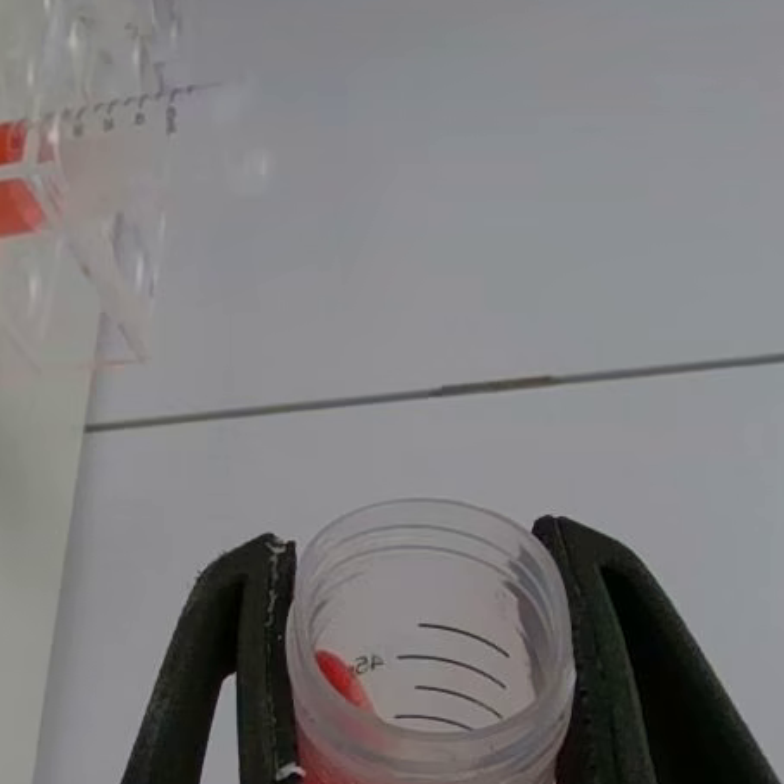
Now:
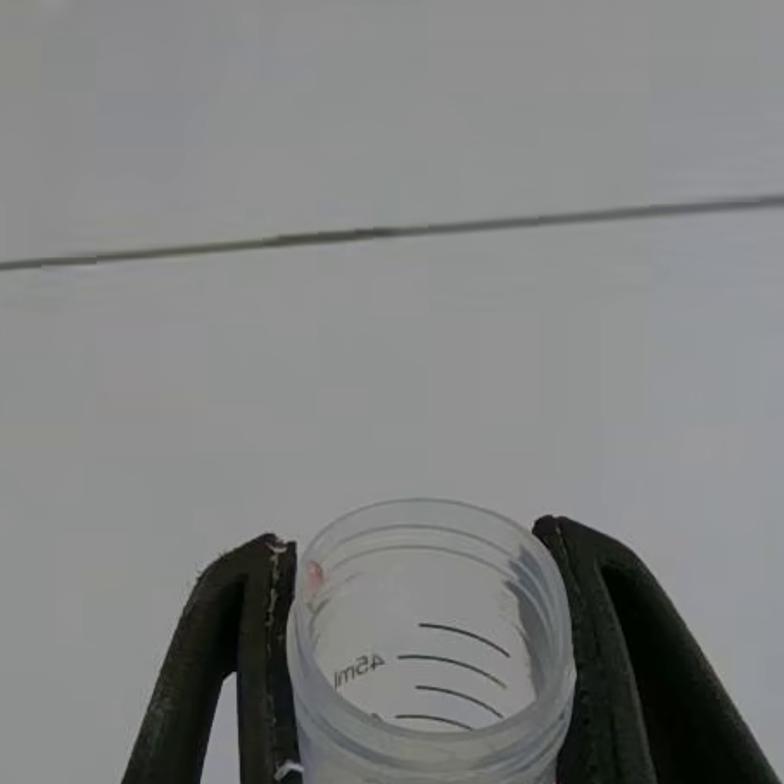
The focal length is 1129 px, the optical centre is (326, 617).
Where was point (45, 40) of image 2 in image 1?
[220, 213]
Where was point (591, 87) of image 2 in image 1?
[747, 237]
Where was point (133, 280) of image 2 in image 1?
[304, 429]
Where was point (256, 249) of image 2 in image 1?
[422, 398]
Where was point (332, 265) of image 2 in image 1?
[497, 411]
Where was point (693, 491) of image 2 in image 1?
out of view
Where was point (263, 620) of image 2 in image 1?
on the gripper
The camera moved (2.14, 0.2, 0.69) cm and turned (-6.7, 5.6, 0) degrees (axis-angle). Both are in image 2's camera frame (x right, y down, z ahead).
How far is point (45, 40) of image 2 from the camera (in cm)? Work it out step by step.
Same point in image 1: (220, 213)
Lens distortion: small
Corrected for the turn = (220, 213) rotated by (6.7, -5.6, 0) degrees = (99, 49)
Shift in x = 99 - 45 = 54 px
Pixels from centre = 99 - 326 = -227 px
Depth = (focal length · move right - pixels from centre · move ahead) / shift = (1129 · 2.14 - (-227) · 0.69) / 54 = (2416.06 - (-156.63)) / 54 = 2572.69 / 54 = 47.6 cm
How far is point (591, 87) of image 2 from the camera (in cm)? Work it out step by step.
Same point in image 1: (747, 237)
Lens distortion: small
Corrected for the turn = (747, 237) rotated by (6.7, -5.6, 0) degrees = (642, 98)
Shift in x = 642 - 591 = 51 px
Pixels from centre = 642 - 326 = 316 px
Depth = (focal length · move right - pixels from centre · move ahead) / shift = (1129 · 2.14 - 316 · 0.69) / 51 = (2416.06 - 218.04) / 51 = 2198.02 / 51 = 43.1 cm
